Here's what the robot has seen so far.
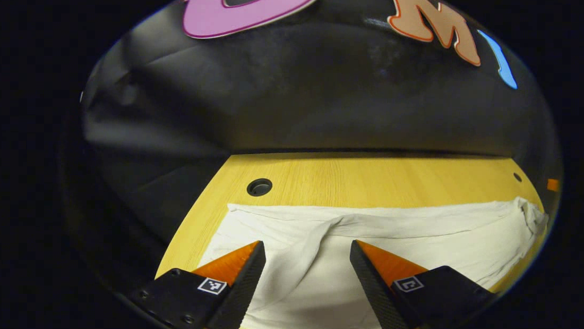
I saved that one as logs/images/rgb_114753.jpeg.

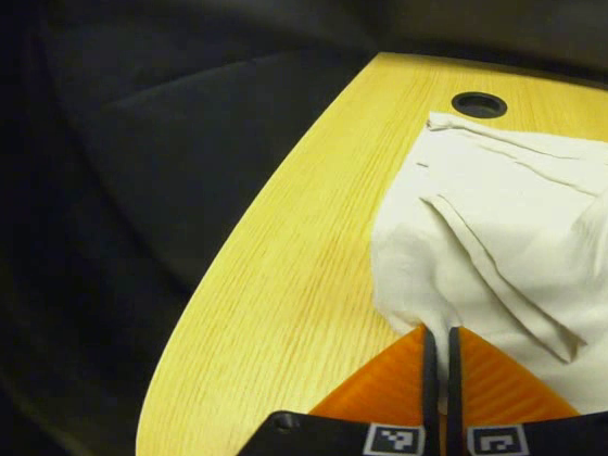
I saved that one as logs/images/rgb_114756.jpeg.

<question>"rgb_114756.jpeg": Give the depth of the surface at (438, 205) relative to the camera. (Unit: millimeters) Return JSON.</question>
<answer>{"value_mm": 188}</answer>
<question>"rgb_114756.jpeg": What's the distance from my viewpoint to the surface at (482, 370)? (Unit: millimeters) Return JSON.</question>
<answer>{"value_mm": 100}</answer>
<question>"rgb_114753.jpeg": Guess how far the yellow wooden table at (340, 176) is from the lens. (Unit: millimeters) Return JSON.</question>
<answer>{"value_mm": 376}</answer>
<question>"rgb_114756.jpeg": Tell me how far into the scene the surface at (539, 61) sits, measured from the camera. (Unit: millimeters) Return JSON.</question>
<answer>{"value_mm": 286}</answer>
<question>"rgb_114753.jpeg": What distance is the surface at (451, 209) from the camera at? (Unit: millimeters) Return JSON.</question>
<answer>{"value_mm": 210}</answer>
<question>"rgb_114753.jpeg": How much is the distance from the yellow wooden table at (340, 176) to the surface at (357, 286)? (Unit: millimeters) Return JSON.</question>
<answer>{"value_mm": 270}</answer>
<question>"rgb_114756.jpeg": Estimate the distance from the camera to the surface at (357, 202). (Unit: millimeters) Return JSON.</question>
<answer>{"value_mm": 219}</answer>
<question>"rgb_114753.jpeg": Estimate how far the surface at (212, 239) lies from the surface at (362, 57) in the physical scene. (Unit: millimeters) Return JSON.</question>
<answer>{"value_mm": 476}</answer>
